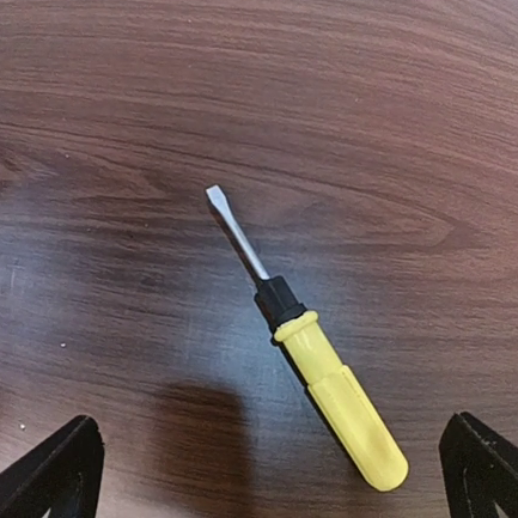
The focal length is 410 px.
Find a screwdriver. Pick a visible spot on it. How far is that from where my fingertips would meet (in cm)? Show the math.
Where the fingertips would meet: pixel (272, 445), depth: about 9.2 cm
Screwdriver: pixel (336, 391), depth: about 14.2 cm
Ahead = object depth - fingertip depth = 14.2 - 9.2 = 5.0 cm
Right of the fingertips: about 2.5 cm
Down from the fingertips: about 0.7 cm
Total distance = sqrt(ahead^2 + right^2 + down^2) = sqrt(5.0^2 + 2.5^2 + 0.7^2) = 5.6 cm
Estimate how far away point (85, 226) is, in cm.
17.5
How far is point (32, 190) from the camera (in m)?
0.179
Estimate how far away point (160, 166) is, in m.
0.189
